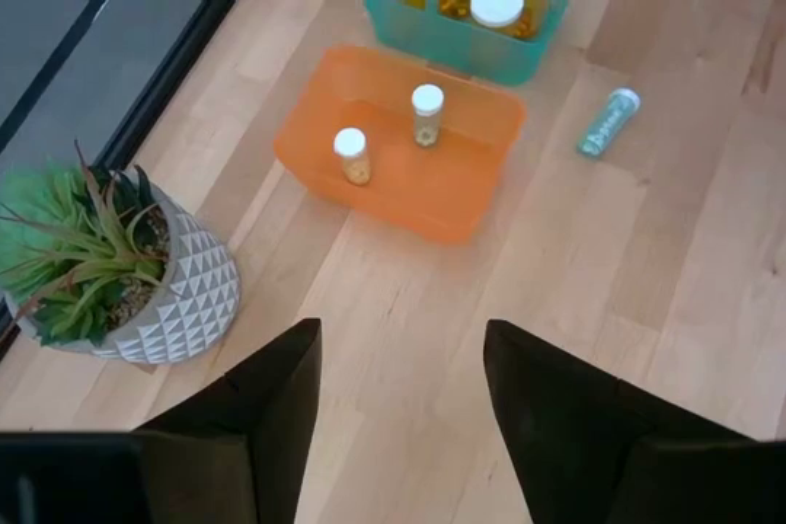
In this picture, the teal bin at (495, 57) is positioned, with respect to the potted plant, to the right.
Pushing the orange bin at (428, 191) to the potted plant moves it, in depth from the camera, closer
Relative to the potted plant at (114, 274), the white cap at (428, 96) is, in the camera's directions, 213 millimetres to the right, 149 millimetres up and 105 millimetres forward.
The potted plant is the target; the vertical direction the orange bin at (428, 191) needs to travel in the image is down.
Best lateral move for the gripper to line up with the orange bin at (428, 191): right.
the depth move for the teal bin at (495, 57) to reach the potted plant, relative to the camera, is closer
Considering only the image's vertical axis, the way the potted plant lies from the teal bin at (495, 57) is down.
